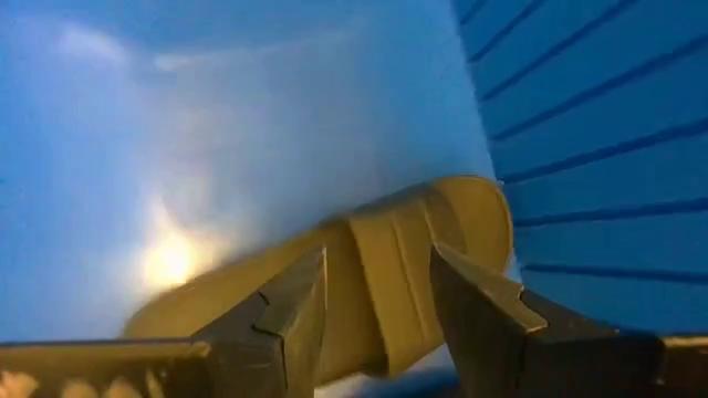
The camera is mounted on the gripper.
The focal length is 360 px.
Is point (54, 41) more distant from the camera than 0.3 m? no
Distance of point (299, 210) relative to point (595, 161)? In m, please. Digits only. 0.162
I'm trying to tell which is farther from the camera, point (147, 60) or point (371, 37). point (371, 37)
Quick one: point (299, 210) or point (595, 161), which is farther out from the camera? point (299, 210)
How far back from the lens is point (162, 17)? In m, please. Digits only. 0.214
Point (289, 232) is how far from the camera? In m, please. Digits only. 0.217
